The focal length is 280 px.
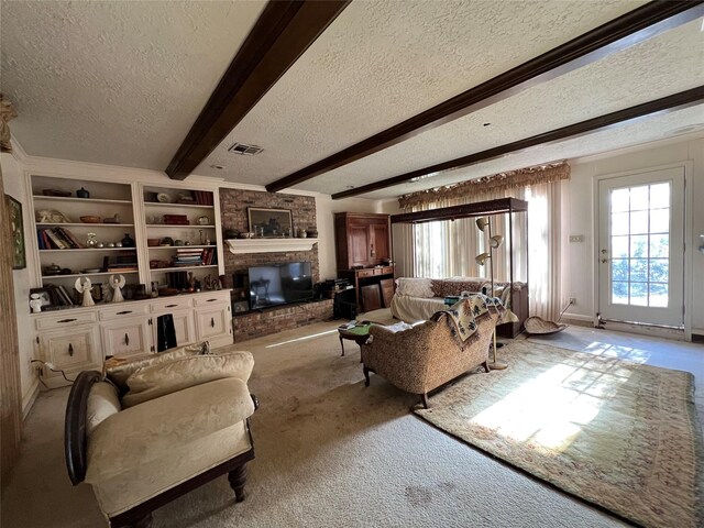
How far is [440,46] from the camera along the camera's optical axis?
1.69 m

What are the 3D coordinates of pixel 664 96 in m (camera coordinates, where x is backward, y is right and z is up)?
(-2.46, 2.77, 1.48)

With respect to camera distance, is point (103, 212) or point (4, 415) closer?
point (4, 415)

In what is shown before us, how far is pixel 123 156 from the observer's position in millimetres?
3307

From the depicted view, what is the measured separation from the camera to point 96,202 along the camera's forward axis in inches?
147

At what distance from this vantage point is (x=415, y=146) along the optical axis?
11.2 feet

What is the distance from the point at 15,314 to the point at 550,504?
4.14 m

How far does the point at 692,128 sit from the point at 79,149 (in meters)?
6.97

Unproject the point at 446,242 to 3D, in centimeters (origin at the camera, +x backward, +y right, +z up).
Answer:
(-589, 199, 45)

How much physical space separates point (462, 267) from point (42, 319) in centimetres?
622

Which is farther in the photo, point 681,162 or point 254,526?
point 681,162

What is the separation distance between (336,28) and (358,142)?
169 cm

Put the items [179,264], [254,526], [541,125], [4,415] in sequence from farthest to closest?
[179,264]
[541,125]
[4,415]
[254,526]

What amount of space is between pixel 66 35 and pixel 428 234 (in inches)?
227

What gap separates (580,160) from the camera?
14.2ft

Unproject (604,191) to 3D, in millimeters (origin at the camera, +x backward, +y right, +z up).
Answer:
(-4176, 3784, 1080)

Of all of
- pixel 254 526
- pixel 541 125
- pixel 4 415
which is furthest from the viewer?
pixel 541 125

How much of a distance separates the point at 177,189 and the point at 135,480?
161 inches

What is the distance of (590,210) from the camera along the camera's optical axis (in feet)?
14.1

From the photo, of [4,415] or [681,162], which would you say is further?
[681,162]

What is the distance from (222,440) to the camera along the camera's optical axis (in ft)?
5.06

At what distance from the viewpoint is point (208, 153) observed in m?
2.93

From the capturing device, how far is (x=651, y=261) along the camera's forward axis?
12.7 ft
